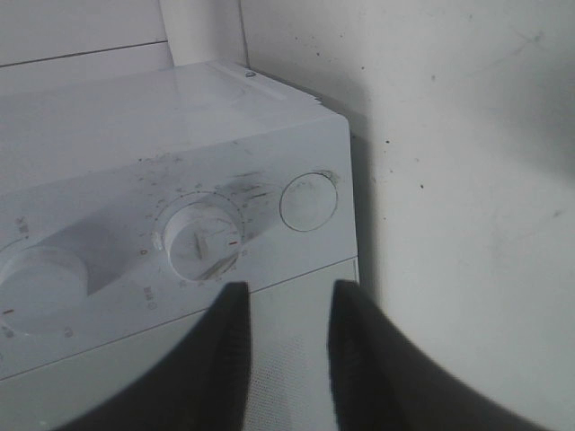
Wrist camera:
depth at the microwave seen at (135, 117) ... 0.293m
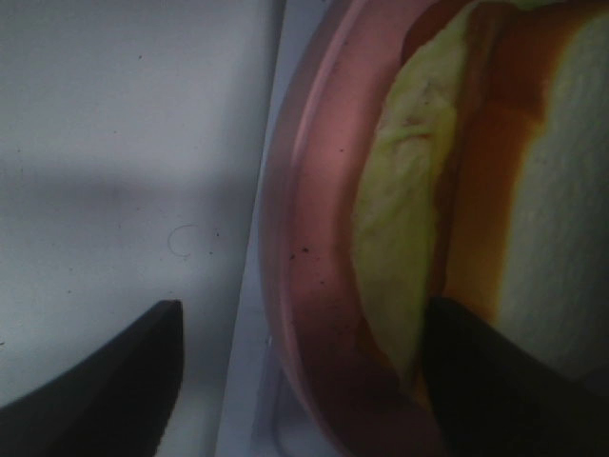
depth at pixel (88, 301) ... 0.182m
